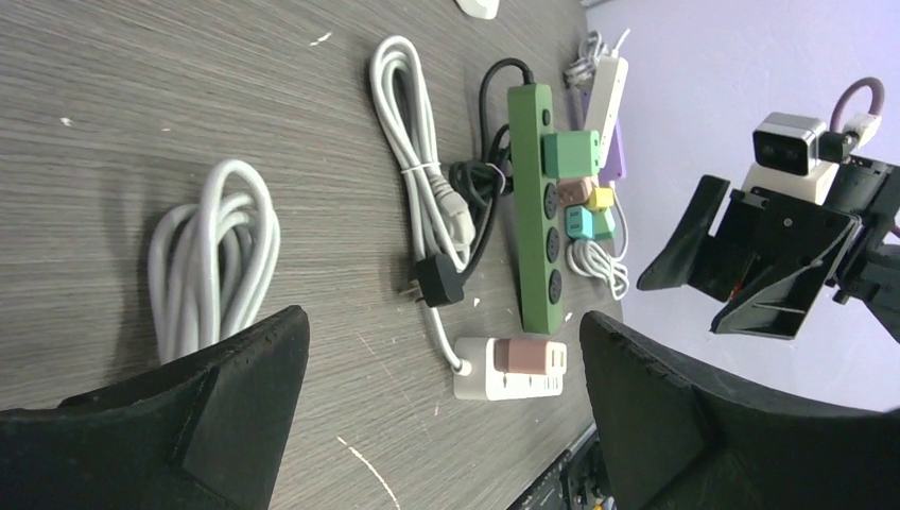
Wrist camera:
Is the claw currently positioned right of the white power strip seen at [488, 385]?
no
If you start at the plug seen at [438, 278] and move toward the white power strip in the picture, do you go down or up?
down
